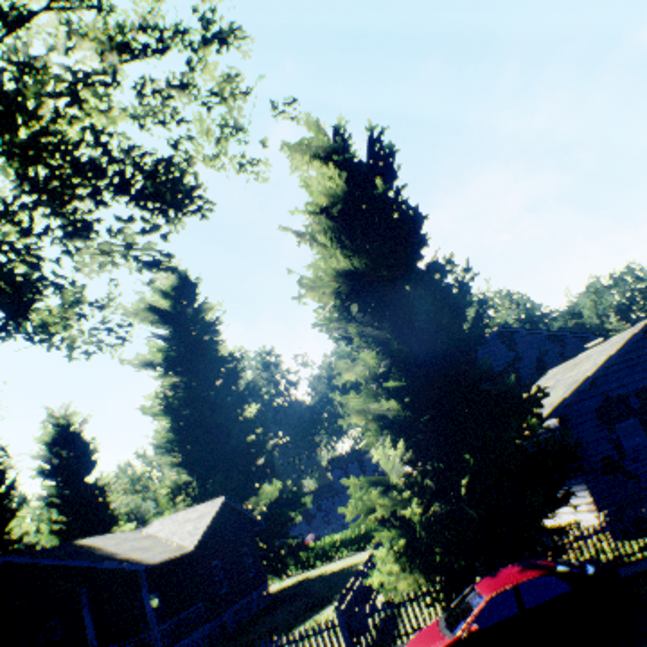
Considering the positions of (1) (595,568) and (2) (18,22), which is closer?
(2) (18,22)

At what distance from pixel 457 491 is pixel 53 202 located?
479 inches

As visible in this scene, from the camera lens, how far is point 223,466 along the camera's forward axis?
136ft

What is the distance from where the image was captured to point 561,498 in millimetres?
15193

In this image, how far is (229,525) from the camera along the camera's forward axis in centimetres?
3393

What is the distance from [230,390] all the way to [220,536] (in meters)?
13.9

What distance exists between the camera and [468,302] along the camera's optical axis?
18.2 metres

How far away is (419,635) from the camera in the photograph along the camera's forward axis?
12.1 m

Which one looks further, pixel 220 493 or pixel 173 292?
pixel 173 292

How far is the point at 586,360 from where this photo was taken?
2251cm

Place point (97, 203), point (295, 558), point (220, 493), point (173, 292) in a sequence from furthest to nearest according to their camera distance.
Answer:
point (173, 292)
point (295, 558)
point (220, 493)
point (97, 203)

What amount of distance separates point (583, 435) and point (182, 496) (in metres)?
29.6

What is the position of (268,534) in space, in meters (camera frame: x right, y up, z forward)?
(-3.62, -14.60, 39.58)

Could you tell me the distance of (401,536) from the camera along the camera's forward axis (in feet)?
50.6

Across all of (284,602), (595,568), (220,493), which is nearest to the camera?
(595,568)

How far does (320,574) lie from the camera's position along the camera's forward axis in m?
40.4

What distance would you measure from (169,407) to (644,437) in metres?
30.5

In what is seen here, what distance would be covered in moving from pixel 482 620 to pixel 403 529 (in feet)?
15.7

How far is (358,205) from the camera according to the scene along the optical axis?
17867 mm

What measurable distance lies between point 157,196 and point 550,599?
413 inches

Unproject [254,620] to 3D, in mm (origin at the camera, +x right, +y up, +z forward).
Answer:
(-3507, -15597, 30005)

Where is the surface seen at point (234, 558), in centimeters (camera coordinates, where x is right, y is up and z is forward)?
(-494, -1342, 3288)

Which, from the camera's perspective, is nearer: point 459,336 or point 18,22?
point 18,22
